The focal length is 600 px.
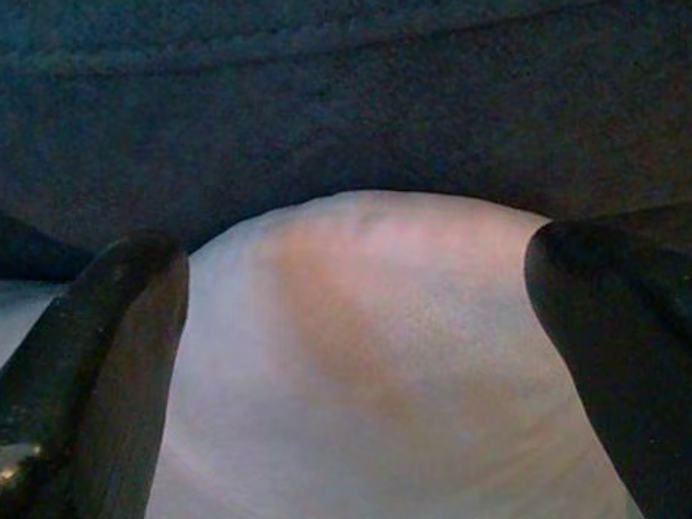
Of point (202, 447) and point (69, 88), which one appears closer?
point (69, 88)

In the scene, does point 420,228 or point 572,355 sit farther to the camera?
point 420,228

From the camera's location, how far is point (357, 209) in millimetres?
145

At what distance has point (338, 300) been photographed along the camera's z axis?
14.6 cm

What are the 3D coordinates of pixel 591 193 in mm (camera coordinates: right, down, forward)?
(61, -17, 151)

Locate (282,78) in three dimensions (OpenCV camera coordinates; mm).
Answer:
(-13, -38, 125)

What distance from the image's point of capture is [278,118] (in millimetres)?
134

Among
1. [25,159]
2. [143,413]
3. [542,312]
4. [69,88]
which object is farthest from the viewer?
[25,159]

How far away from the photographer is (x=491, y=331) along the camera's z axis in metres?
0.146

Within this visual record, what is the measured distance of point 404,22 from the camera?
0.366 feet

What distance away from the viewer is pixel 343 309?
0.147 meters

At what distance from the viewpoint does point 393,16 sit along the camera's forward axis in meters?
0.111

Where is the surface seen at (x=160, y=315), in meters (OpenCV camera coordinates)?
(-0.027, 0.008, 0.084)

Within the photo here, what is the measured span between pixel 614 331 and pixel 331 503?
11.8 centimetres

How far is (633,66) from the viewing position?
0.119 meters

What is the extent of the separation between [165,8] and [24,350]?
0.077 meters

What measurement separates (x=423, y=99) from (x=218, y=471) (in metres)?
0.118

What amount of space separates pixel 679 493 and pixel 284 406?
0.339 ft

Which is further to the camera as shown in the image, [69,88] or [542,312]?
[69,88]

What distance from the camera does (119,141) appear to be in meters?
0.144

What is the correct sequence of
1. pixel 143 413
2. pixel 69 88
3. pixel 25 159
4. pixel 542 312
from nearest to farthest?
pixel 143 413 → pixel 542 312 → pixel 69 88 → pixel 25 159

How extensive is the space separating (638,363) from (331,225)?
81 millimetres

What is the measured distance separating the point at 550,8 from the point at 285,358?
99 mm
